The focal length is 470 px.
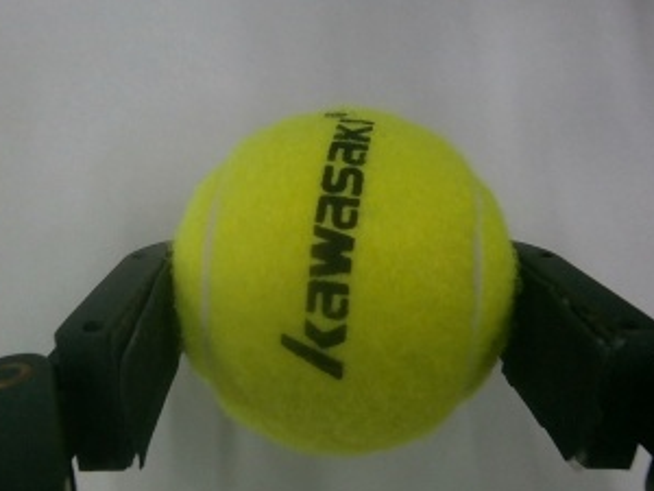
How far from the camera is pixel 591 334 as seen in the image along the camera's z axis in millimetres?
71

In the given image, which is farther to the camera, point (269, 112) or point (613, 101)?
point (613, 101)

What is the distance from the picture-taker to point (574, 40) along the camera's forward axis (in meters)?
0.17

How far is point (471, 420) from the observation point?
13.1cm

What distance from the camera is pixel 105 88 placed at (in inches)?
5.19

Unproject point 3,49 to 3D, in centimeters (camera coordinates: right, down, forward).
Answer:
(-9.3, -5.7, 12.8)

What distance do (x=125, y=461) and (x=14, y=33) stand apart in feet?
0.42

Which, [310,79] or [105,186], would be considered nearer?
[105,186]

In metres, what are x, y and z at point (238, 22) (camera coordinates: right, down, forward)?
(-0.028, -0.070, 0.146)

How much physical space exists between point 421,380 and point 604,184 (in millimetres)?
130

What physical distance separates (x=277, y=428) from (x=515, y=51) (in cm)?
15.3

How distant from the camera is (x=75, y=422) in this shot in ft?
0.21

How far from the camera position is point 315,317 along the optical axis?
59 mm

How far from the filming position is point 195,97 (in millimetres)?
137

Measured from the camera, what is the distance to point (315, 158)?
6.3 cm

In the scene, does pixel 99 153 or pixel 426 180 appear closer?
pixel 426 180

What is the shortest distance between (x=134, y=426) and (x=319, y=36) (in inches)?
5.05

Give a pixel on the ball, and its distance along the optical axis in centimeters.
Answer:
[345,278], 5.8 centimeters
